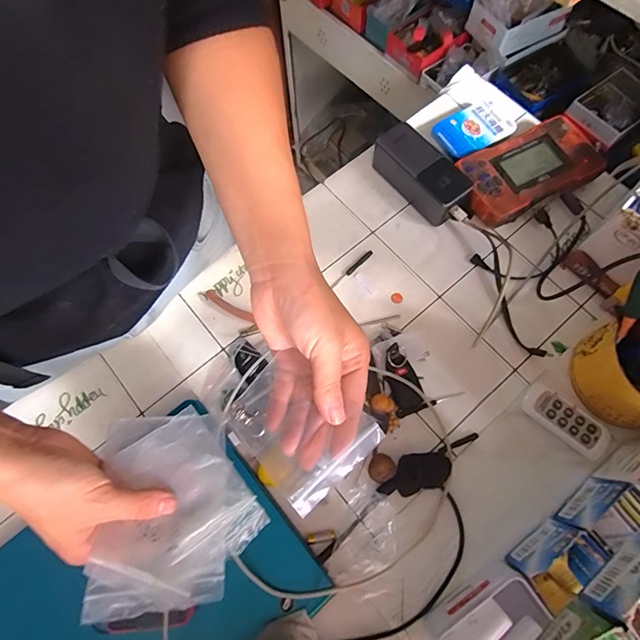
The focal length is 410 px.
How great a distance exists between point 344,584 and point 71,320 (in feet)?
1.11

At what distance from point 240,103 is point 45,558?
23.47 inches

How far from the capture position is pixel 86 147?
19.3 cm

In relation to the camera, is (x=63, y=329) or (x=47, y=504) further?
(x=63, y=329)

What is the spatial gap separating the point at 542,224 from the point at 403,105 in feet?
1.59

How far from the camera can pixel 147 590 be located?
258mm

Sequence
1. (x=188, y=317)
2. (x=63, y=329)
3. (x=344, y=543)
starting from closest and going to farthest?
(x=63, y=329)
(x=344, y=543)
(x=188, y=317)

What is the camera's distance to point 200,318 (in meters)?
0.49

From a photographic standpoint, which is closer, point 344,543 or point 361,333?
point 361,333

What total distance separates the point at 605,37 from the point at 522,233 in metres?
0.60

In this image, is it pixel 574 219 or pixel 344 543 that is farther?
pixel 574 219

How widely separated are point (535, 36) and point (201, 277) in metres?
0.76

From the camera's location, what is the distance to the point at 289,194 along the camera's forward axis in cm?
26.9

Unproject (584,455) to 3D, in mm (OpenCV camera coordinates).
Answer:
(274, 141, 421)

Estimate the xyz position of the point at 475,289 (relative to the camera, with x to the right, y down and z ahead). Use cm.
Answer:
(19.4, -3.8, 50.6)

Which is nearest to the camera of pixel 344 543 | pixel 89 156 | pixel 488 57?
pixel 89 156

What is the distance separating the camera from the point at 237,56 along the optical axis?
260 mm

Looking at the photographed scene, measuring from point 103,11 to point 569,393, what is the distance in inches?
20.06

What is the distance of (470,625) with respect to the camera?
35.4 cm

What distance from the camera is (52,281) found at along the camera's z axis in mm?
250

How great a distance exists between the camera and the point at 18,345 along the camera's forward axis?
0.30 metres

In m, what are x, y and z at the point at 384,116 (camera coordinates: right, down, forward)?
(0.198, -0.622, 1.244)

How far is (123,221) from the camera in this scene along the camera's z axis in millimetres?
257
